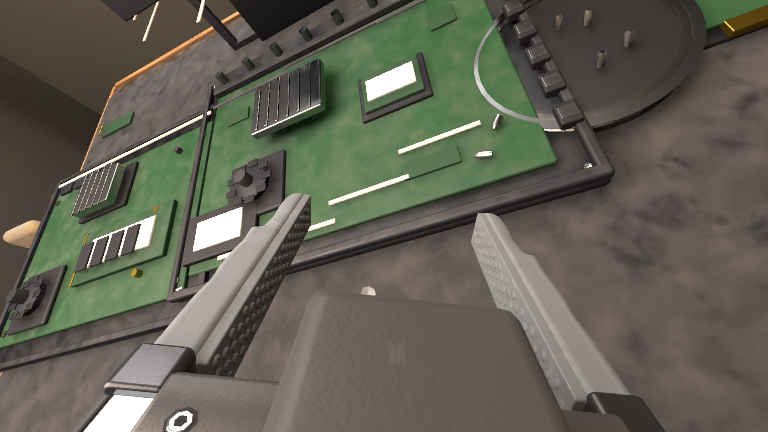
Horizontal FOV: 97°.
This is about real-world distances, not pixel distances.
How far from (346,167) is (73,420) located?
0.686m

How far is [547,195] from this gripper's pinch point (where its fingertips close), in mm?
327

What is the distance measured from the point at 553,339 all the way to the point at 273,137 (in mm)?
684

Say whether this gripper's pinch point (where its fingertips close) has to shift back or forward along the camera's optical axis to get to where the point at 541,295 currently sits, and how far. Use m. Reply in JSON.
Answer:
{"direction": "back", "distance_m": 0.061}

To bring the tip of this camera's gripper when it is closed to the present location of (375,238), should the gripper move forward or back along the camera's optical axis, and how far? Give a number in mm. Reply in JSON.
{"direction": "forward", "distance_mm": 319}

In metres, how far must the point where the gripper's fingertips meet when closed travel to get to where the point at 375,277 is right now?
0.342

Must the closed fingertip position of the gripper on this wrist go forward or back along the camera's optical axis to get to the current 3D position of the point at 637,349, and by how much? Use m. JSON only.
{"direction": "forward", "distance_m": 0.177}

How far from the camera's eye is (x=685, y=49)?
0.428 metres

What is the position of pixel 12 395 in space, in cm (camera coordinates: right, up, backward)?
(-79.7, -38.5, -72.8)

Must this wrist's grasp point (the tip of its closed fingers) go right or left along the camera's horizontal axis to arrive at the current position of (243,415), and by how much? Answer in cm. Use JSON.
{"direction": "left", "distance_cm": 2.7}

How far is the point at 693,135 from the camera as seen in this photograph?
40.7 centimetres

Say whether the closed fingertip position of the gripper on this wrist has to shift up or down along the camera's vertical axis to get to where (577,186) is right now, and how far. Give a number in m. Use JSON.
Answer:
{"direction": "up", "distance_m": 0.037}

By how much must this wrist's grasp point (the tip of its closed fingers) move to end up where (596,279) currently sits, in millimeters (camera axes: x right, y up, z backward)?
(237, -71, -217)

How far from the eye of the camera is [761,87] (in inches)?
15.69

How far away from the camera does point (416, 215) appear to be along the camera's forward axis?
497mm

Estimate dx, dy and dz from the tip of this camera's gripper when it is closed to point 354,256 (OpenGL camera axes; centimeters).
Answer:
(-5.0, -6.2, -35.9)

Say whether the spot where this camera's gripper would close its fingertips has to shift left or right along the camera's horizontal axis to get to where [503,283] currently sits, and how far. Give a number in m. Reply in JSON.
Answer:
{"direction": "right", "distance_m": 0.039}

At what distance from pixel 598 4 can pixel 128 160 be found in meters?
1.128

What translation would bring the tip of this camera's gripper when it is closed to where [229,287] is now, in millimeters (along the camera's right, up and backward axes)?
(-48, -19, 73)

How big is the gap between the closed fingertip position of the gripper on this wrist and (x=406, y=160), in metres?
0.373
